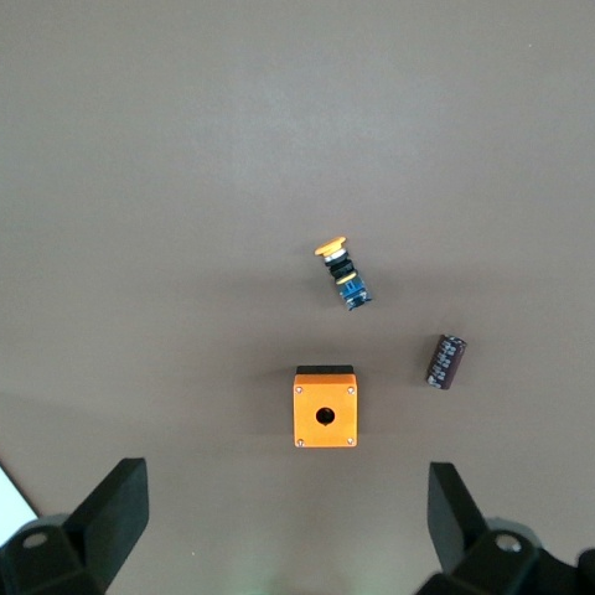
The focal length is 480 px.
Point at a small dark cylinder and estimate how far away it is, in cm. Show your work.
Pixel: (445, 360)
Opposite edges: (435, 387), (455, 337)
Size in pixels = √((455 - 435)² + (387 - 337)²) = 54 px
True size ≈ 6.6 cm
Depth = focal length · true size / size in pixels = 480 · 6.6 / 54 = 58.7 cm
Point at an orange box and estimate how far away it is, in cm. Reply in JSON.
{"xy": [324, 410], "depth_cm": 55.8}
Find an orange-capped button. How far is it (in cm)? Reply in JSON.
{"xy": [345, 274], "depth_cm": 54.2}
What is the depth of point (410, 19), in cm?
51.3
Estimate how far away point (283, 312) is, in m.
0.585
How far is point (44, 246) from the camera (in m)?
0.566
